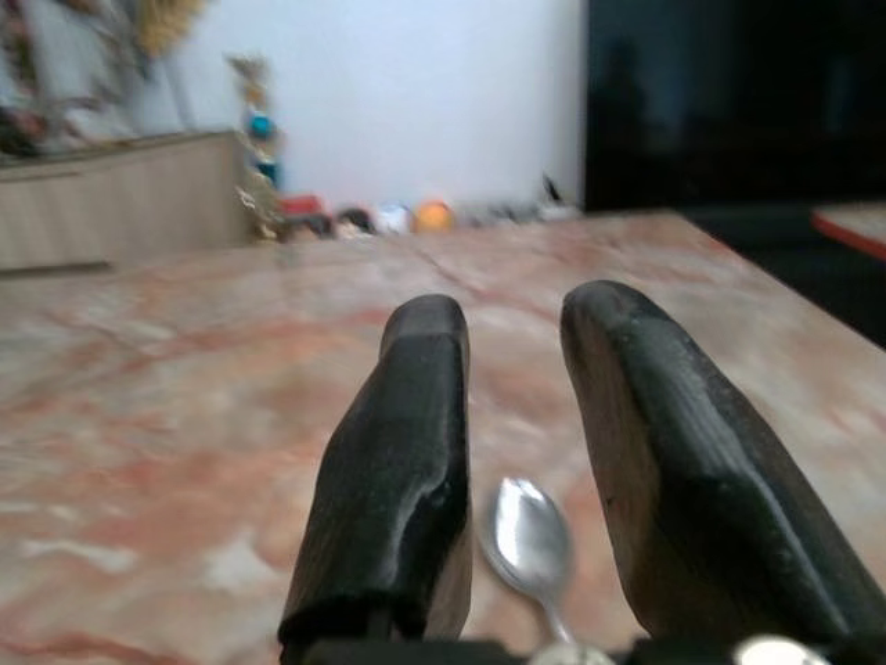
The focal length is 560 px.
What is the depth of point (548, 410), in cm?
39.3
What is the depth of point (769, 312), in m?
0.51
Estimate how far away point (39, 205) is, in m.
0.95
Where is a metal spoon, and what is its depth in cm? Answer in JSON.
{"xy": [530, 536], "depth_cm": 27.7}
